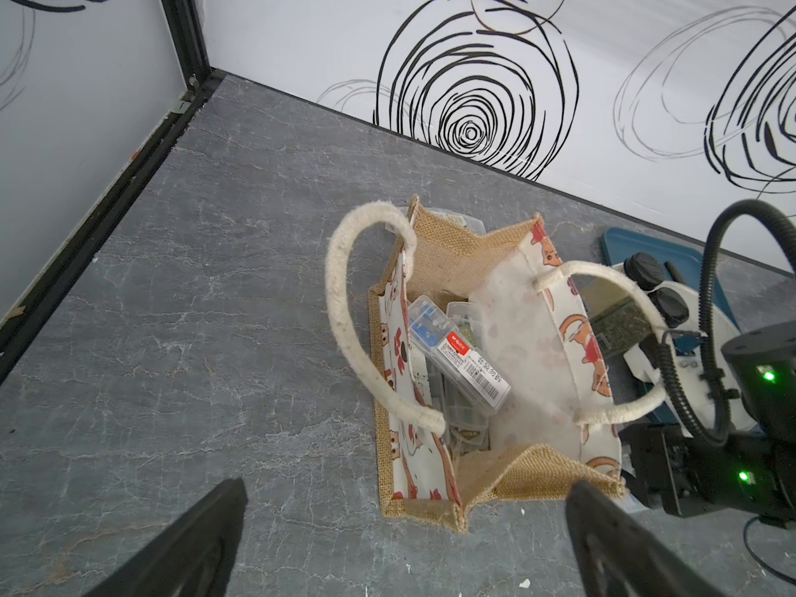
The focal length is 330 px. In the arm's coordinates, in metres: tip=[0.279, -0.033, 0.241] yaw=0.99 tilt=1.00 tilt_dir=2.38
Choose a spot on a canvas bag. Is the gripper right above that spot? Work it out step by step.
Canvas bag: at (447, 262)
Spot straight below the gripper: (333, 496)
Error right in the image ≈ 0.077 m
Error up in the image ≈ 0.178 m
Image right, in the arm's axes = (cos(yaw), sin(yaw)) = (cos(0.99), sin(0.99)) = (0.549, 0.836)
Image up, in the arm's axes = (-sin(yaw), cos(yaw)) = (-0.836, 0.549)
Move = error right * image right + error up * image up = 0.077 * (0.549, 0.836) + 0.178 * (-0.836, 0.549) = (-0.107, 0.162) m
Goal = tip + move = (0.279, -0.033) + (-0.107, 0.162) = (0.172, 0.129) m
Length of the move = sqrt((-0.107)^2 + 0.162^2) = 0.194 m
Lined up (within 0.02 m)? 0.194 >= 0.02, so no
